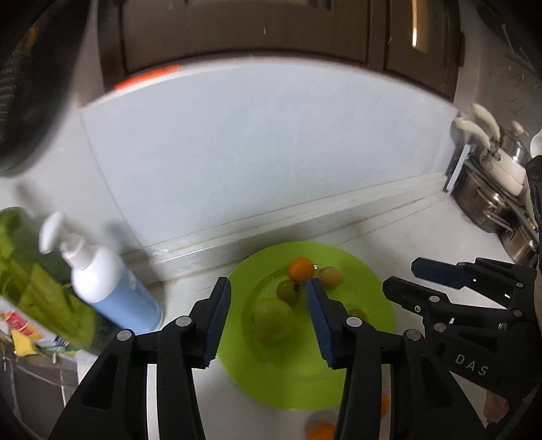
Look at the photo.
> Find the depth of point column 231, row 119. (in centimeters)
17.5 centimeters.
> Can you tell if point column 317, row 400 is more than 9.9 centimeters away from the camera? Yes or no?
Yes.
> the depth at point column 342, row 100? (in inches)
7.7 inches.
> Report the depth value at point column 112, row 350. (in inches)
2.1 inches.
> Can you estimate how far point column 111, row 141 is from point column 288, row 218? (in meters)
0.242 meters.
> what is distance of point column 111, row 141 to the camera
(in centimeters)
13.7 centimeters.
